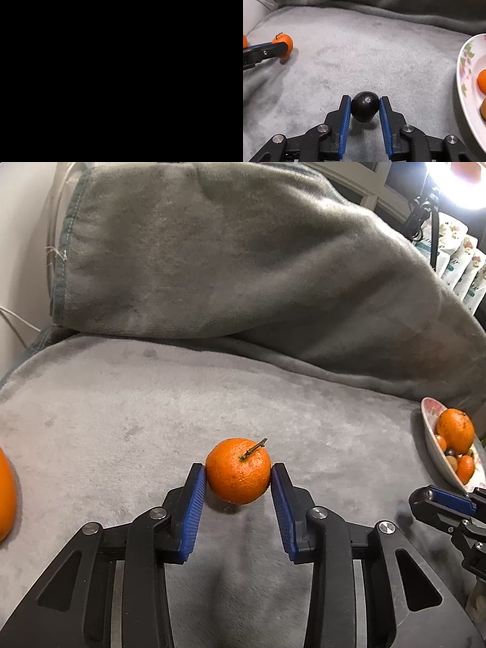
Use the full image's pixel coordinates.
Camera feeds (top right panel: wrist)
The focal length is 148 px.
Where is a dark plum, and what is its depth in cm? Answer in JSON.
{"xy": [365, 106], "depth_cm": 11.4}
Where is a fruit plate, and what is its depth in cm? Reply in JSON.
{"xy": [479, 46], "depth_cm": 14.5}
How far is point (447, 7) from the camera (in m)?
0.194
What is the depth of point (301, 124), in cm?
14.1
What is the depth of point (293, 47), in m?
0.232
